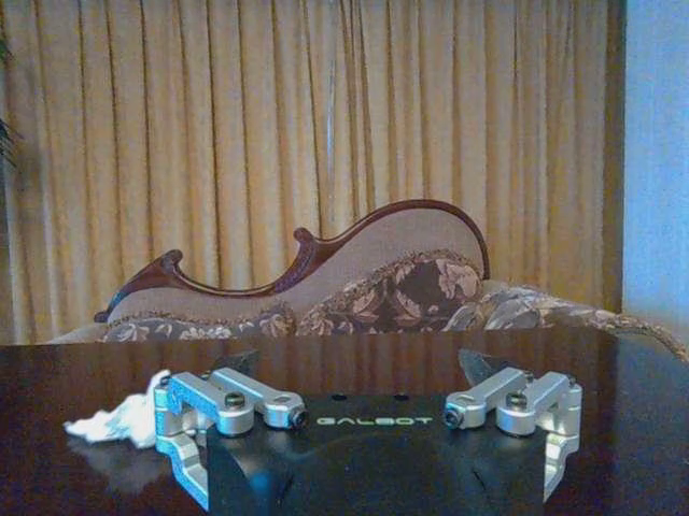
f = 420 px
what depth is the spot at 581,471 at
~29.7 cm
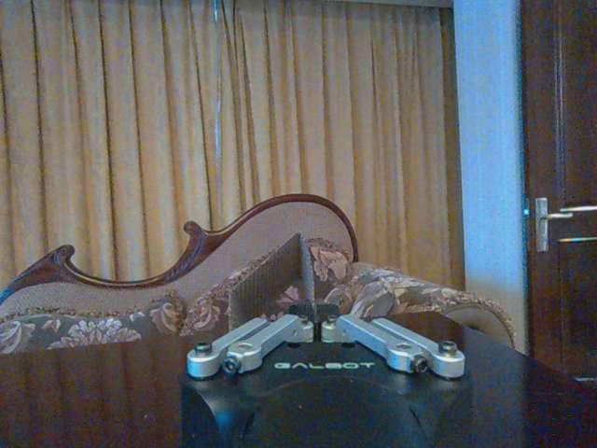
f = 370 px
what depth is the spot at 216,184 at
~223.4 cm
